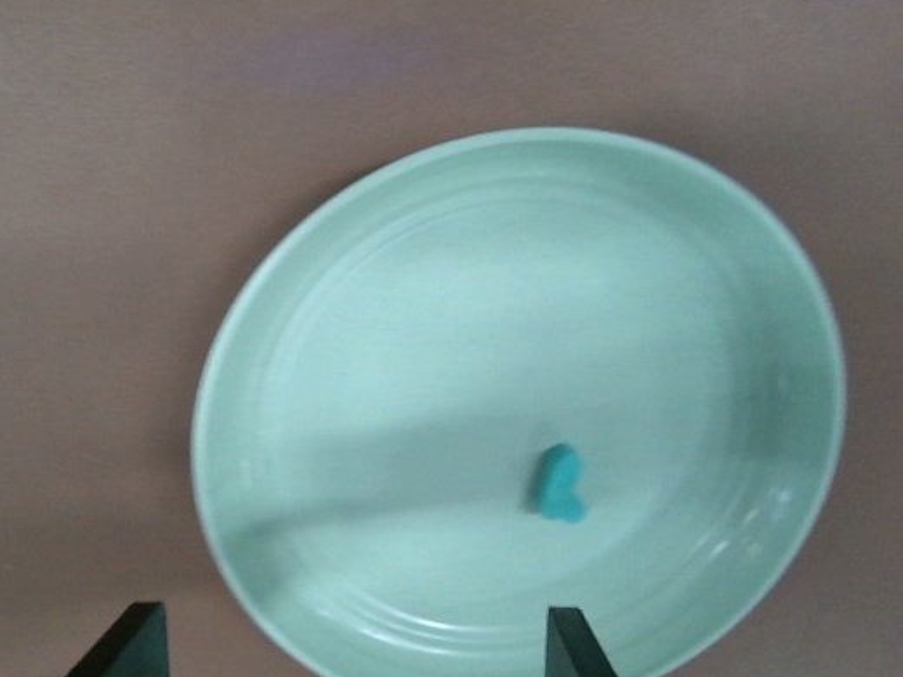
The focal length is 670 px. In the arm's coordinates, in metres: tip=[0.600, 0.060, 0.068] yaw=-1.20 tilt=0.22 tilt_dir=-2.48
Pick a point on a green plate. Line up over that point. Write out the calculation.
Green plate: pixel (369, 308)
Where the gripper would land: (360, 496)
Offset right in the image ≈ 0.005 m
Offset up in the image ≈ 0.065 m
Image right, in the arm's axes = (cos(yaw), sin(yaw)) = (cos(-1.20), sin(-1.20)) = (0.362, -0.932)
Image up, in the arm's axes = (-sin(yaw), cos(yaw)) = (0.932, 0.362)
Move = offset right · image right + offset up · image up = 0.005 · (0.362, -0.932) + 0.065 · (0.932, 0.362) = (0.062, 0.019) m
Goal = tip + move = (0.600, 0.060) + (0.062, 0.019) = (0.662, 0.079) m
Distance to move = √(0.062² + 0.019²) = 0.065 m
Lined up already (within 0.02 m)? 0.065 ≥ 0.02, so no
